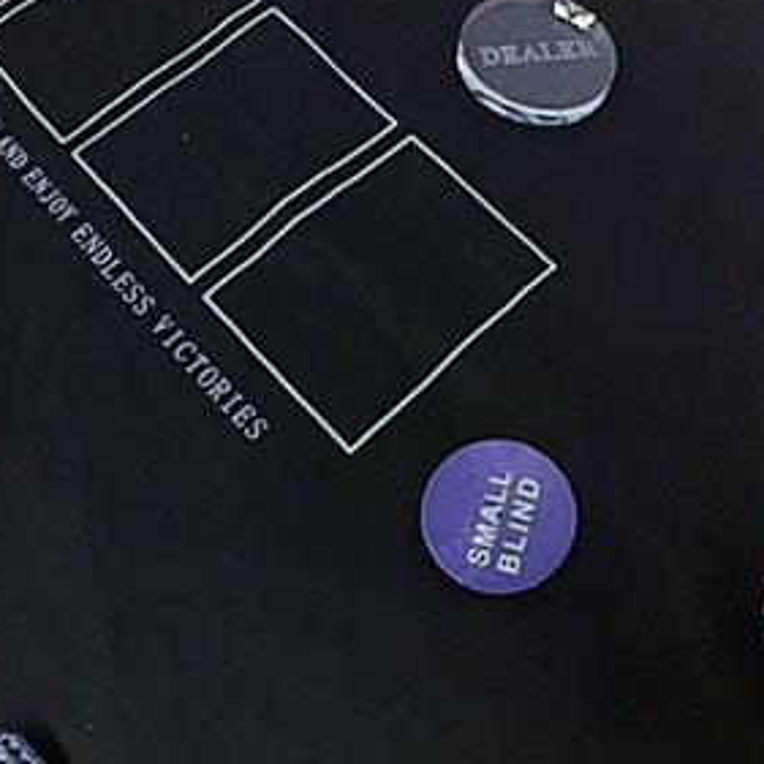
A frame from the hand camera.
Query: farther from camera: the DEALER disc at [539, 61] or the purple disc at [496, 507]?
Result: the DEALER disc
Query: What's the minimum gripper opening that fits around the purple disc at [496, 507]? I need it in centimeters. Round it.
Result: 5 centimetres
